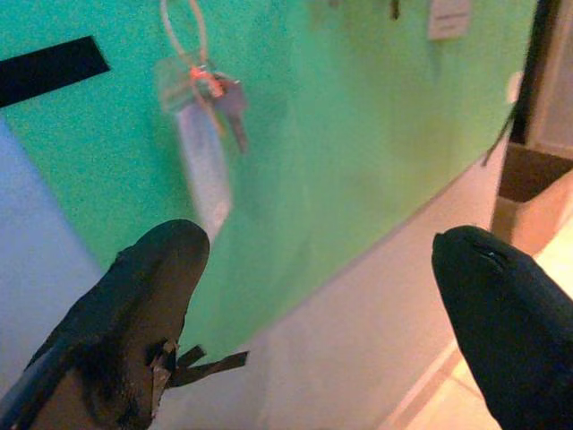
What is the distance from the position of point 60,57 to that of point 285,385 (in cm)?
37.9

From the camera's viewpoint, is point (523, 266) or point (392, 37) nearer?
point (523, 266)

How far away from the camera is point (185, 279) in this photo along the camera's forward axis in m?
0.084

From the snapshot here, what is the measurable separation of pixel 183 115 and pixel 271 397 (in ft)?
1.077

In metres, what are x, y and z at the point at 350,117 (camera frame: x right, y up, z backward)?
(0.053, 0.085, -0.320)

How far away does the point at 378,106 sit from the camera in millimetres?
339

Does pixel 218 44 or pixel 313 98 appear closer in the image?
pixel 218 44

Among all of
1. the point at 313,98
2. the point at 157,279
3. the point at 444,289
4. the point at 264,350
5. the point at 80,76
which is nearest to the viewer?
the point at 157,279

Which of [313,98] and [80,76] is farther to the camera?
[313,98]

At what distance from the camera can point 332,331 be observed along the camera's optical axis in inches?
17.42

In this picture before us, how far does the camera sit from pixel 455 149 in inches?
18.98

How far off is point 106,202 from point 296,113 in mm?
148

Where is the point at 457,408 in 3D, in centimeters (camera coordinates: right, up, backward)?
(36.2, -42.0, -78.6)

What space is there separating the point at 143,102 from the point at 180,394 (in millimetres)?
243

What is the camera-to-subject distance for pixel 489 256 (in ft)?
0.252

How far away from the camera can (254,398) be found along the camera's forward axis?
388 millimetres

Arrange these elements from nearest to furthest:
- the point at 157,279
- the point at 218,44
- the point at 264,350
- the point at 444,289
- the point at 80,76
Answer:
the point at 157,279
the point at 444,289
the point at 80,76
the point at 218,44
the point at 264,350

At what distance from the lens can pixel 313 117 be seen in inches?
11.51

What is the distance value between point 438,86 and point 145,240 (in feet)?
1.308

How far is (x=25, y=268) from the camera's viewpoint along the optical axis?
0.656ft

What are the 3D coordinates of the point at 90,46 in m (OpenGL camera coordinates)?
(-0.100, 0.084, -0.181)

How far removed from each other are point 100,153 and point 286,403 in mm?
364

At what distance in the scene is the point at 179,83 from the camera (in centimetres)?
21.3
